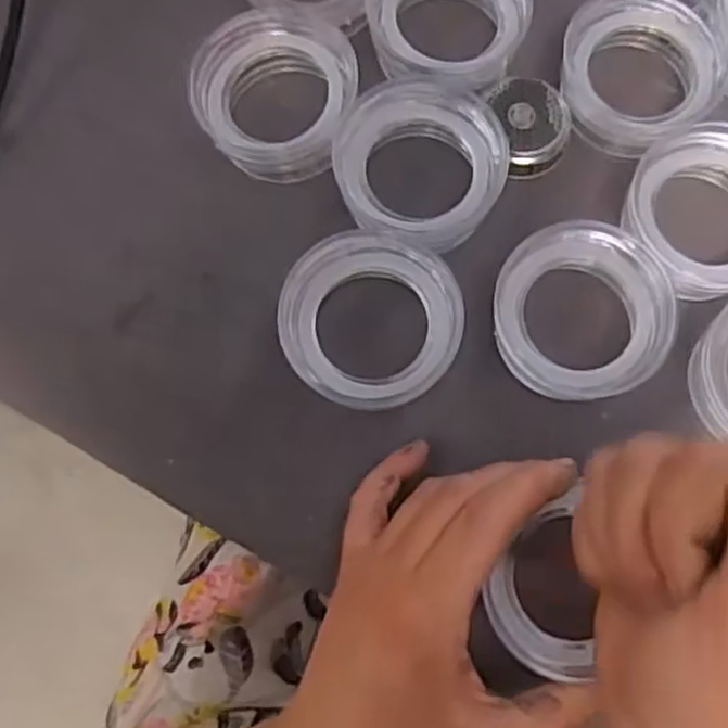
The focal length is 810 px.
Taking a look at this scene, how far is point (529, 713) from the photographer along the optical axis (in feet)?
0.873

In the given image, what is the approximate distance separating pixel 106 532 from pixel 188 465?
3.143ft

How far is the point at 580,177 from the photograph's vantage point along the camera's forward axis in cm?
34.7

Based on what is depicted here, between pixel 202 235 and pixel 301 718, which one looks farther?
pixel 202 235

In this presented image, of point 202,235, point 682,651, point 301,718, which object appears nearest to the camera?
point 682,651

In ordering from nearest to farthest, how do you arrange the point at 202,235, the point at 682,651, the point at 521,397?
1. the point at 682,651
2. the point at 521,397
3. the point at 202,235

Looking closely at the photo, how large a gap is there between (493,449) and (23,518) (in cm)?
96.7

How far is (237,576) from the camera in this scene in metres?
0.435

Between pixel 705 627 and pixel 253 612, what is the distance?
28.4 cm

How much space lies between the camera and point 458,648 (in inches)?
10.09

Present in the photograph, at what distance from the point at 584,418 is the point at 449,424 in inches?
2.16

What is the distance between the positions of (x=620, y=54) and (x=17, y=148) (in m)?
0.271

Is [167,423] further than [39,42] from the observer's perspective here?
No

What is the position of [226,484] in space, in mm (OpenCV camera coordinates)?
(-55, 48, 328)

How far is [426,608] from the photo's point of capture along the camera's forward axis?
0.835ft

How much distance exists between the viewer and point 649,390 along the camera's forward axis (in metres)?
0.326

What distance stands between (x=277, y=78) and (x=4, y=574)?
91.8cm

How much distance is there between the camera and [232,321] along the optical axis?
1.130 ft

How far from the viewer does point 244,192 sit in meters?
0.370

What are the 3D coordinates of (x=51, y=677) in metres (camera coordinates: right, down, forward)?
(-0.412, 0.414, 1.108)

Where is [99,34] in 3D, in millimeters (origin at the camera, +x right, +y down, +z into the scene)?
(-120, -150, 372)

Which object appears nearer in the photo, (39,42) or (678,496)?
(678,496)

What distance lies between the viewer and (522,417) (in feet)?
1.069
